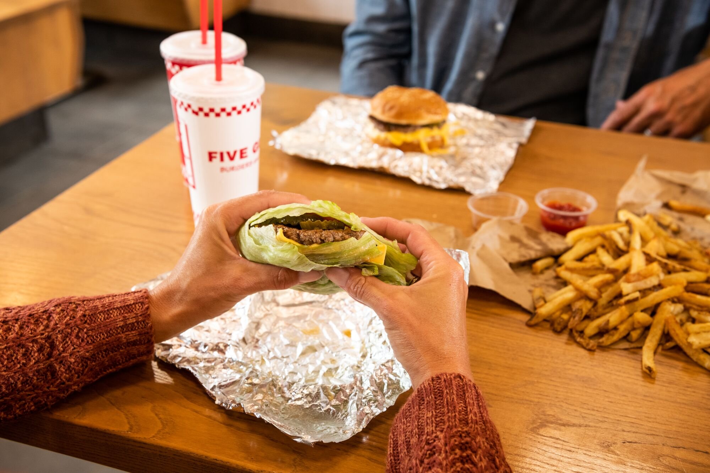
the lettuce wrapped burger located at [322, 244] z-depth:
69.3 centimeters
the white cup with red checkers located at [218, 132] z-depth:
85.2 centimeters
the crumpled aluminum foil located at [296, 360] z-depth:
74.6 centimeters
the white cup with red checkers located at [218, 132] grip opening:
8.2 centimeters
physical length of the lettuce wrapped burger located at [322, 244]:
14.6 centimeters
